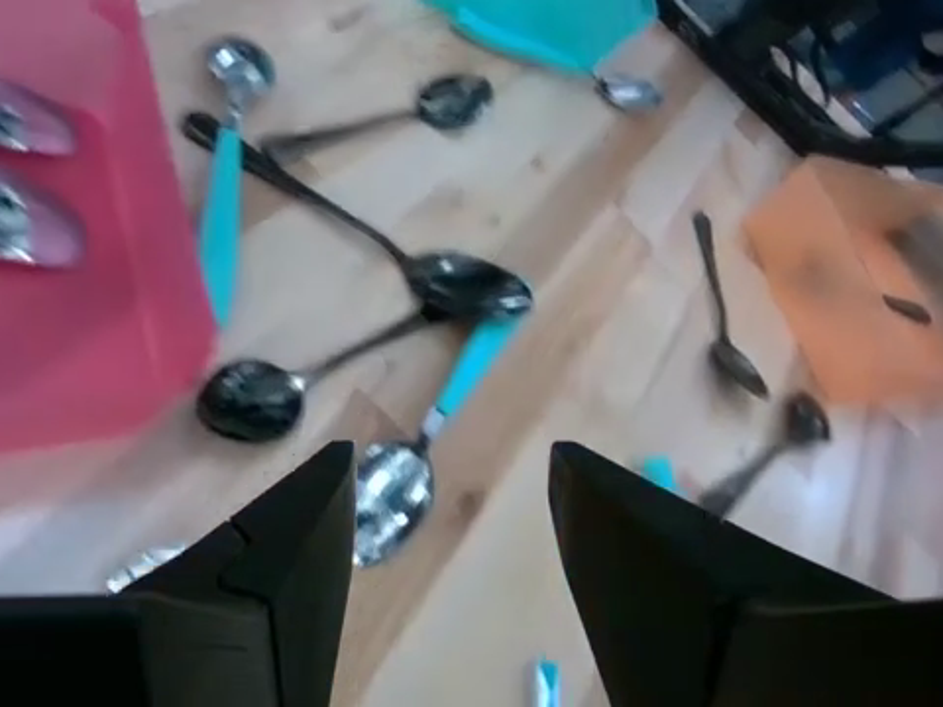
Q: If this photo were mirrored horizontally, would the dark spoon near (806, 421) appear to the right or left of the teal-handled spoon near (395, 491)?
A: left
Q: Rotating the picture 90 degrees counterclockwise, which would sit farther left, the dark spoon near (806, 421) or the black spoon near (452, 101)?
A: the black spoon
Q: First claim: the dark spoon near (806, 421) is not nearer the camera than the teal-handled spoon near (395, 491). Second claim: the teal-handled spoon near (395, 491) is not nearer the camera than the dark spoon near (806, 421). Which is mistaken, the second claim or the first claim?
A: the second claim
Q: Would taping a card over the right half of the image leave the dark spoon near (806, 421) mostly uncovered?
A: no
